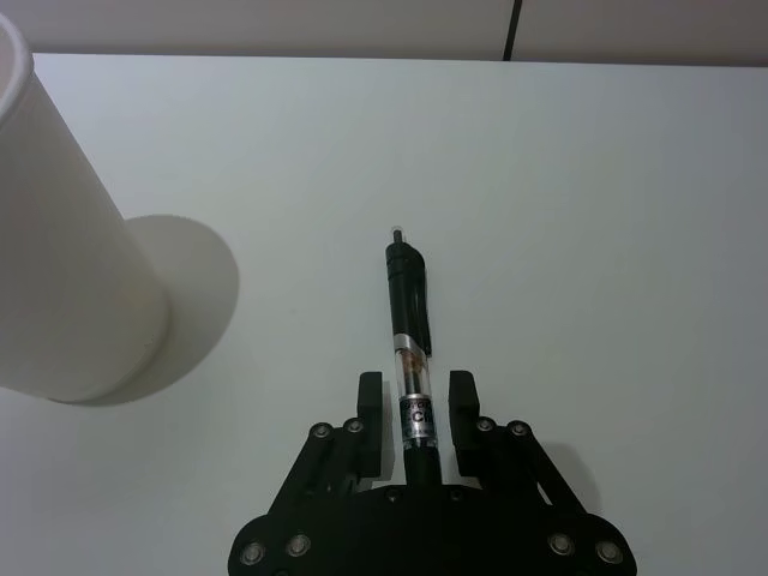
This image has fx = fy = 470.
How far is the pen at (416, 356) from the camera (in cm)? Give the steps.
Actual span ≈ 1.3 cm
Edges: (396, 358), (428, 355)
Apparent span = √((428 − 396)² + (358 − 355)²) = 32 px
Depth = focal length × actual span / apparent span = 470 × 1.3 / 32 = 19.1 cm
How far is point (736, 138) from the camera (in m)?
0.25
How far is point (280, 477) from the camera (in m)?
0.17
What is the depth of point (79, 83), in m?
0.29
